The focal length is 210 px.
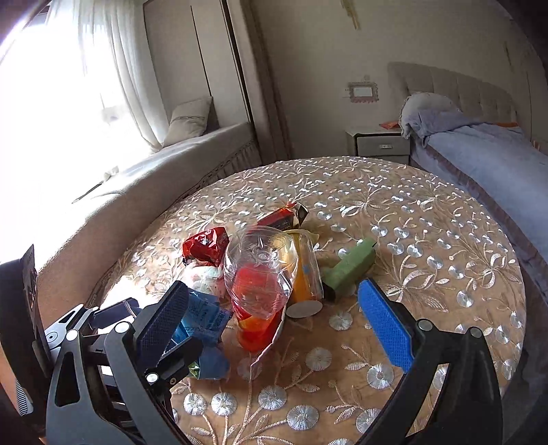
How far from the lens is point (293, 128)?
5.752 feet

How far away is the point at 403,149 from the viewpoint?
130.9cm

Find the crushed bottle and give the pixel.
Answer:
(260, 274)

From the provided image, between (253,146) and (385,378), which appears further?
(253,146)

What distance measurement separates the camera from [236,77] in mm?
1215

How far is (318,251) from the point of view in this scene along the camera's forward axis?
0.28 meters

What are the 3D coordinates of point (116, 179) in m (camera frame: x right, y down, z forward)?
(-0.617, -0.180, 0.649)

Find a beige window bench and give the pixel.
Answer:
(144, 185)

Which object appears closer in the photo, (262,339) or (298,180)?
(262,339)

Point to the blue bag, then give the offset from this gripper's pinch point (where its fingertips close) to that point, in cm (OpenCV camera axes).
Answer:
(205, 325), offset (-5.5, 4.3, 1.8)

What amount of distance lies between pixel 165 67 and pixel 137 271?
71.78 inches

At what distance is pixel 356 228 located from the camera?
30.5 cm

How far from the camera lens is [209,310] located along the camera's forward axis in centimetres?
15.6

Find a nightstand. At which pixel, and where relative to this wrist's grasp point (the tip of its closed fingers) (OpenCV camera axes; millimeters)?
(380, 144), offset (796, -636, 1209)

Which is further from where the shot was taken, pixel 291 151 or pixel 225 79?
pixel 291 151

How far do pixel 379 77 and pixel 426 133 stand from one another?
73.6cm

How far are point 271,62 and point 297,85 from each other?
1.041 ft

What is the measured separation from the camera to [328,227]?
322 mm

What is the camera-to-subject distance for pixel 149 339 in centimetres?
6.5

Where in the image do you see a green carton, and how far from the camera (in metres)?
[346, 267], 0.214 metres

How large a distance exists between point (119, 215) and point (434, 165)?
157.8cm

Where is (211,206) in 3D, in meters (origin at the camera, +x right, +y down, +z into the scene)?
(-0.148, -0.045, 0.487)

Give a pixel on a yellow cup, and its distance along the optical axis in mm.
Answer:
(303, 274), 198 mm
